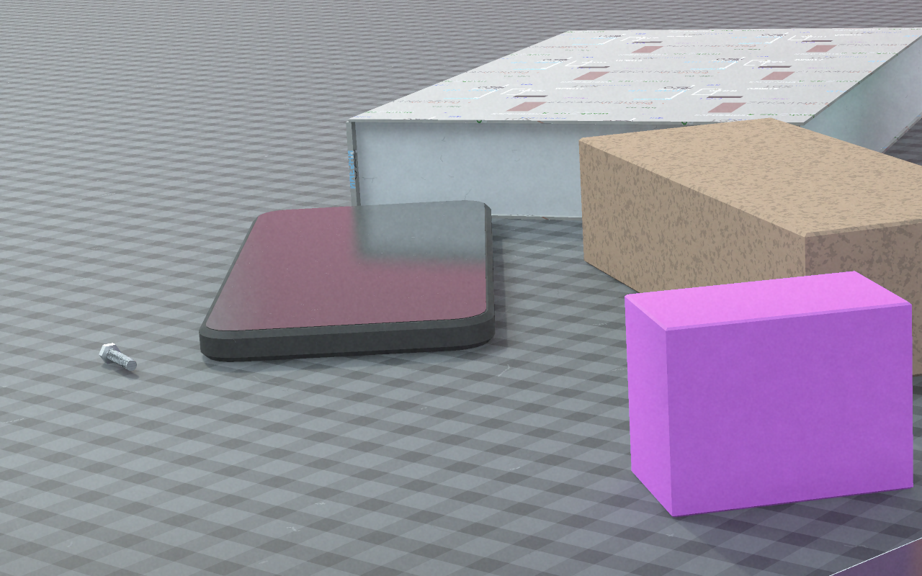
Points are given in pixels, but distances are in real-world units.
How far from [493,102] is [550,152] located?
47mm

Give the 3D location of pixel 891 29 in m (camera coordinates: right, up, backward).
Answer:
(0.173, 0.104, -0.864)

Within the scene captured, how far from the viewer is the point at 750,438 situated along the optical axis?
0.417 meters

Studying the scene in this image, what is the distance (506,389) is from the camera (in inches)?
20.13

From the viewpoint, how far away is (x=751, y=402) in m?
0.416

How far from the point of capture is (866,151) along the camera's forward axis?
0.580m

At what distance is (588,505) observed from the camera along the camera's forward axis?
42.8 cm

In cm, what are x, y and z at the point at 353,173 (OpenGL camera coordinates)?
(-3.6, 3.8, -72.1)

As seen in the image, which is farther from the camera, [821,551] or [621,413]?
[621,413]

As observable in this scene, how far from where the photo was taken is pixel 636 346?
0.432 meters

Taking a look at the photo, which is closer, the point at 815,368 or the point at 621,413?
the point at 815,368

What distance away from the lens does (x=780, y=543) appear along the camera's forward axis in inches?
15.81

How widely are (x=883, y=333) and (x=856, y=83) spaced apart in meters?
0.327

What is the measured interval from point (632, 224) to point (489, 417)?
4.70 inches

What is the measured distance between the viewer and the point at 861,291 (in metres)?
0.428

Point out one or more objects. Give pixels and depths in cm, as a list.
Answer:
- bolt (117, 357): 54.8 cm
- block (770, 392): 41.6 cm

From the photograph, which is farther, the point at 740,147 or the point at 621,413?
the point at 740,147

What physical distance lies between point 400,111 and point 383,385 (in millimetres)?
221
